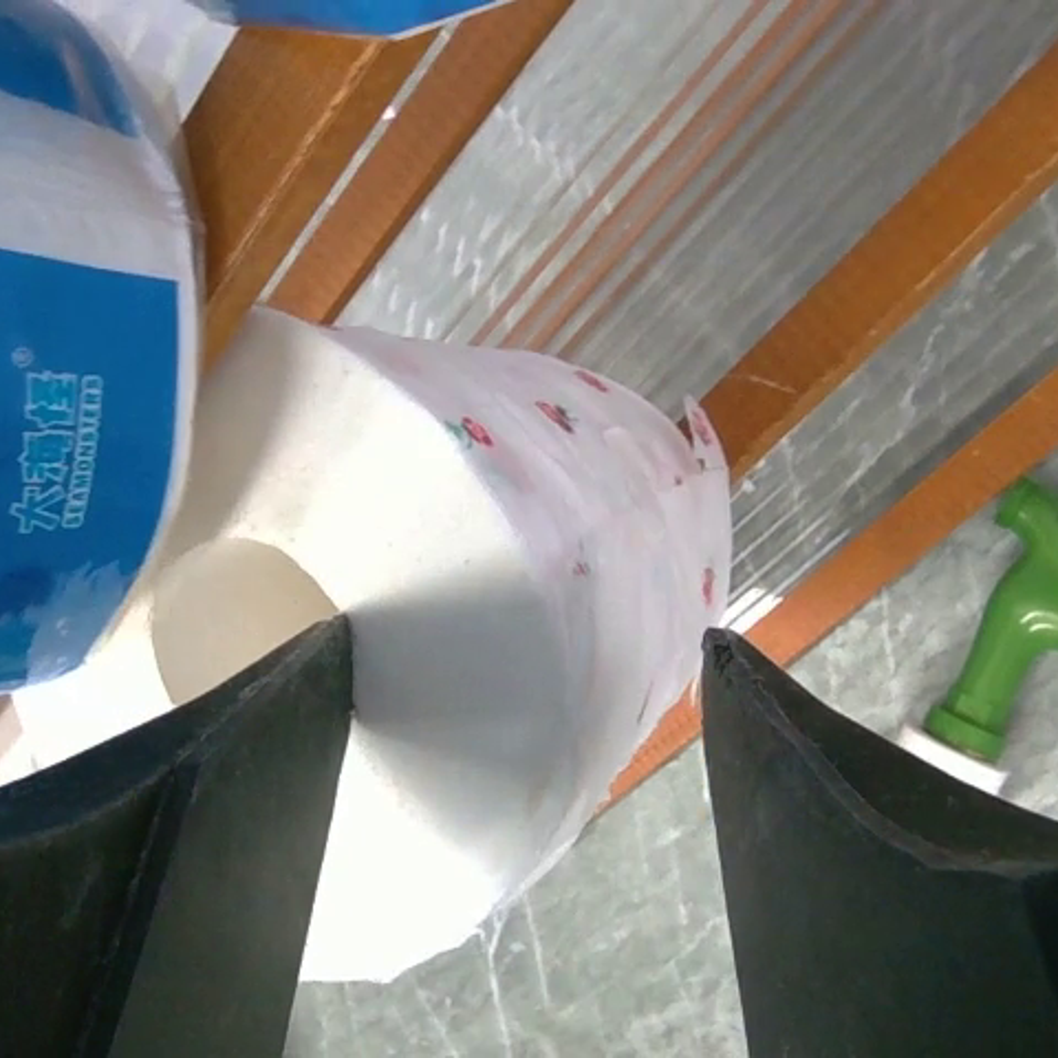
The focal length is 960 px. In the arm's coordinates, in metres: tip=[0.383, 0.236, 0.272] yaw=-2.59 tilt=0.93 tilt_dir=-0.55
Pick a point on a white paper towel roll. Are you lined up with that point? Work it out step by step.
White paper towel roll: at (455, 494)
Going straight down, the gripper lands at: (522, 644)
Error right in the image ≈ -0.002 m
Error up in the image ≈ 0.024 m
Image right, in the arm's axes = (cos(yaw), sin(yaw)) = (cos(-2.59), sin(-2.59)) = (-0.852, -0.524)
Image up, in the arm's axes = (-sin(yaw), cos(yaw)) = (0.524, -0.852)
Move = error right × image right + error up × image up = -0.002 × (-0.852, -0.524) + 0.024 × (0.524, -0.852) = (0.014, -0.019) m
Goal = tip + move = (0.383, 0.236) + (0.014, -0.019) = (0.397, 0.217) m
Length of the move = √(0.014² + (-0.019)²) = 0.024 m
Lined up (within 0.02 m)? 0.024 ≥ 0.02, so no
